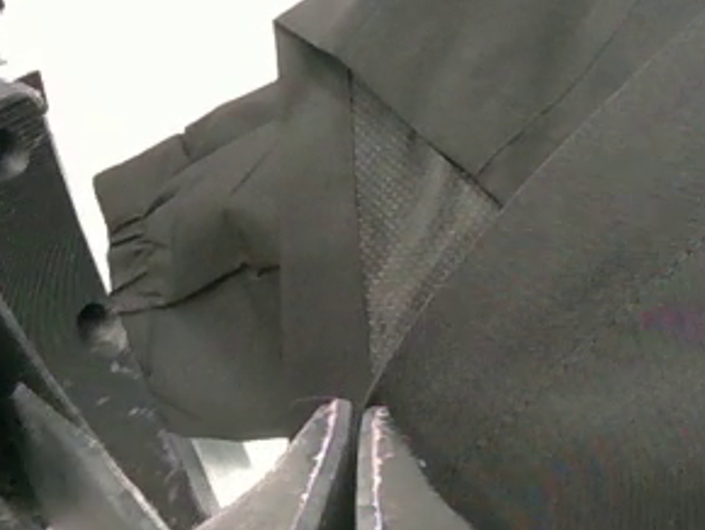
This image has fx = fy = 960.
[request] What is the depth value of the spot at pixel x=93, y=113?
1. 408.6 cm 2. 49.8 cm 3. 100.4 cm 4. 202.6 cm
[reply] 2
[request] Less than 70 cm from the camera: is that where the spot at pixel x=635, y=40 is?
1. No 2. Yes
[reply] 2
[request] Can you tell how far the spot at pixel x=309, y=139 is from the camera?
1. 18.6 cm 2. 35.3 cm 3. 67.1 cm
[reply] 2
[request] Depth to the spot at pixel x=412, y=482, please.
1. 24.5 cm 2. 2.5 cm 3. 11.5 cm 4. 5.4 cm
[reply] 3
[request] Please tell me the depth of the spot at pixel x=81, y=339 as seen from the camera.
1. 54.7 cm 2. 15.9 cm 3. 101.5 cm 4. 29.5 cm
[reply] 2
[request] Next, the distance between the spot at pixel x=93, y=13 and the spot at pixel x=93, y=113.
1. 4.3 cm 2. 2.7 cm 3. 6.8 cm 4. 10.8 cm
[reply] 3
